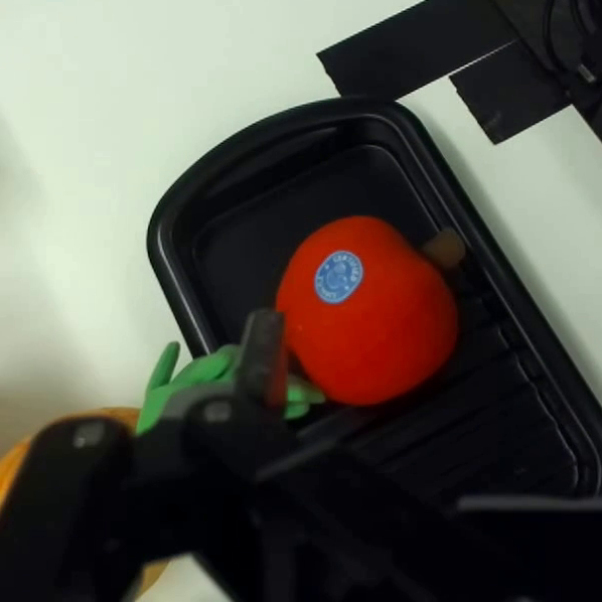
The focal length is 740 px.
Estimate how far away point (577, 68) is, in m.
0.411
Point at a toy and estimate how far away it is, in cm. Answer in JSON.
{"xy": [364, 296], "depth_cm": 30.0}
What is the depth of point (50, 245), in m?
0.401
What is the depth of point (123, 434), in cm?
11.1
